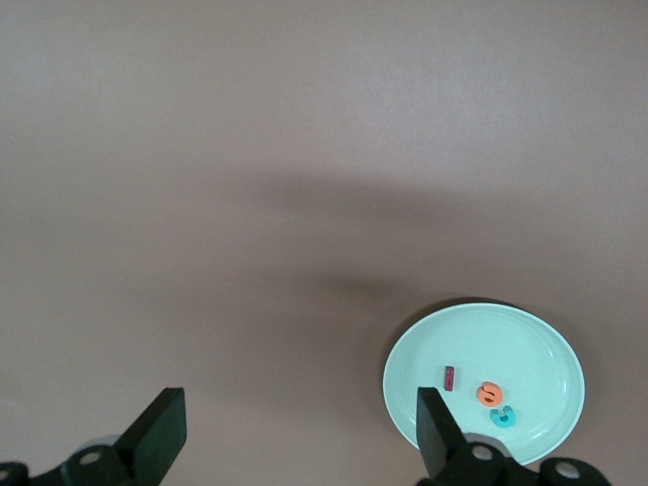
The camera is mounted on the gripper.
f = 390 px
Question: quick q: the spot at <293, 466> under 80cm from the cam? (yes/no)
Answer: Yes.

Question: How far apart are the green plate at pixel <527, 349> and the spot at <56, 138> in real space, point to point? A rough figure will do.
Answer: Approx. 57cm.

Question: Can you measure the spot at <47, 251> to the spot at <293, 466>? A rough figure will do.
Answer: Approx. 42cm.

Question: Need the closer of the green plate at pixel <527, 349> and the spot at <47, 251> to the camera.
Answer: The green plate at pixel <527, 349>.

Question: How much is the distance from the spot at <488, 418> to the spot at <127, 106>? A rough figure will do.
Answer: Approx. 52cm.

Question: How far does the spot at <236, 126> sit from the spot at <595, 269>? A rough figure will do.
Answer: Approx. 39cm.

Question: Depth reading at the spot at <236, 126>? A rough figure will do.
Answer: Approx. 41cm.

Question: In terms of distance from the camera, does the spot at <56, 138> exceed the spot at <595, 269>? (yes/no)
Answer: Yes.

